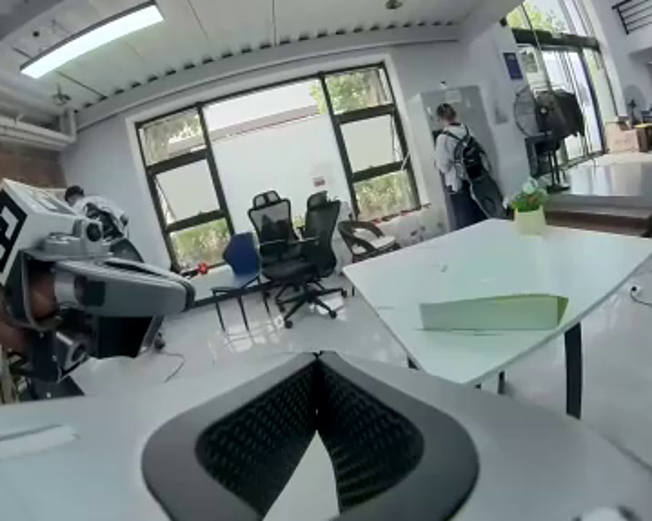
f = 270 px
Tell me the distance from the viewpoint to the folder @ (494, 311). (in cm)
44.0 cm
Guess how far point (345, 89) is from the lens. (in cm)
330.6 cm
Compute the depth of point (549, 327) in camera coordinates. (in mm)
392 mm
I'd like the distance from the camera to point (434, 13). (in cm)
252.8 cm
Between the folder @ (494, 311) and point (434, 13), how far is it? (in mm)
3987 mm
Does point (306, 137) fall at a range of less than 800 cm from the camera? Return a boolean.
true
